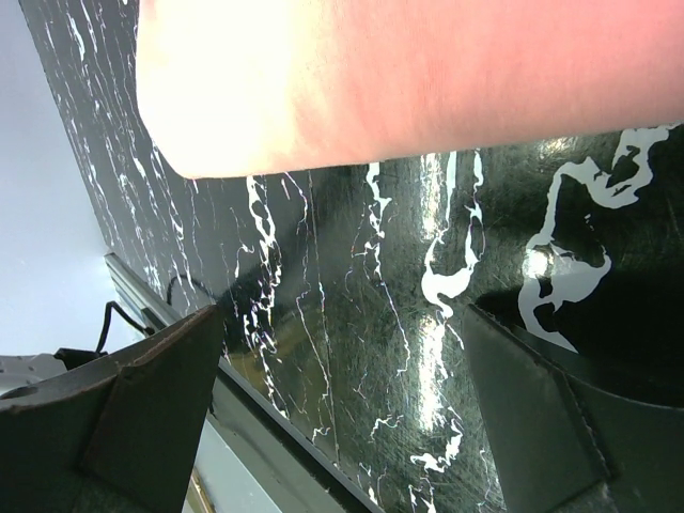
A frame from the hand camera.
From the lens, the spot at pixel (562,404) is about 8.2 cm away.
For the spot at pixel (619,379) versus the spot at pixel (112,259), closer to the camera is the spot at pixel (619,379).
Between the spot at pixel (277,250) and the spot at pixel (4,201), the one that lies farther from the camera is the spot at pixel (4,201).
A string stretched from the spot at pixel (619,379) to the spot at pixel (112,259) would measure 76.7 cm.
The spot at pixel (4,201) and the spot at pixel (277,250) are 60.9 cm apart.
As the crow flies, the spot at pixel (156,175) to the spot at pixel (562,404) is 36.7 cm.
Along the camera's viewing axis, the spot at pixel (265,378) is 33.9 cm out.
